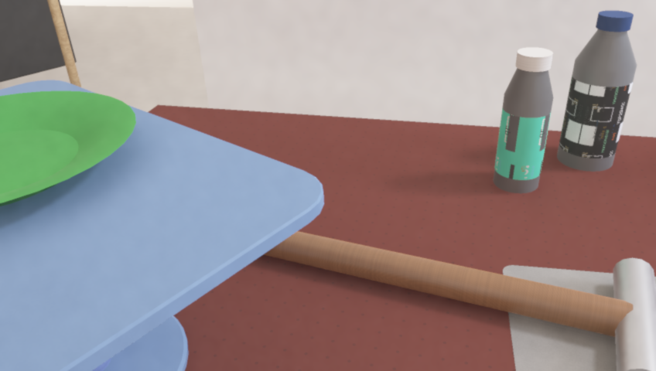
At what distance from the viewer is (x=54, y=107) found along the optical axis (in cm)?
33.7

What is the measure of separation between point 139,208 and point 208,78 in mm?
720

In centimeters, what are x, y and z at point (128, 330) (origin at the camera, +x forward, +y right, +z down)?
(18.7, -6.7, 4.9)

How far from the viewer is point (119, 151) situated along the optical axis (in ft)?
1.01

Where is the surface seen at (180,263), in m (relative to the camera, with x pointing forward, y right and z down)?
(0.216, -0.058, 0.031)

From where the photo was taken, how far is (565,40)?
2.512ft

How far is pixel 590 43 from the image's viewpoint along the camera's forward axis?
20.92 inches

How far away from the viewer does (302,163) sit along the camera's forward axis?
0.61m

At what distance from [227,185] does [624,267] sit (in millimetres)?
299

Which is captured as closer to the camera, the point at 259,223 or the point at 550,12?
the point at 259,223

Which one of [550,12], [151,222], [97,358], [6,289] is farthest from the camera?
[550,12]

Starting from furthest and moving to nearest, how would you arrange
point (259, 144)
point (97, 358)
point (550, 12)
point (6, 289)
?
1. point (550, 12)
2. point (259, 144)
3. point (6, 289)
4. point (97, 358)

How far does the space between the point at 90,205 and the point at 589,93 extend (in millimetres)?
469

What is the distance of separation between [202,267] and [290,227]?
0.04 metres

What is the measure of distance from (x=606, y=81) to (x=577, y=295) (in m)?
0.25

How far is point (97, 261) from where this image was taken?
21.9cm

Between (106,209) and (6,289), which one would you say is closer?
(6,289)

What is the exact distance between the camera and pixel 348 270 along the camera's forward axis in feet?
1.40

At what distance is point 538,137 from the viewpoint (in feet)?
1.67

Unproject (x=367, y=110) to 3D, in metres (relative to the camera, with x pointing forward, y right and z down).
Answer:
(0.893, 0.063, -0.121)

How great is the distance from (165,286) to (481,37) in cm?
69.7

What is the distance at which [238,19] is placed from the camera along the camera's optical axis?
87.1 cm

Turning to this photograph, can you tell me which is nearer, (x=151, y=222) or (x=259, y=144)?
(x=151, y=222)
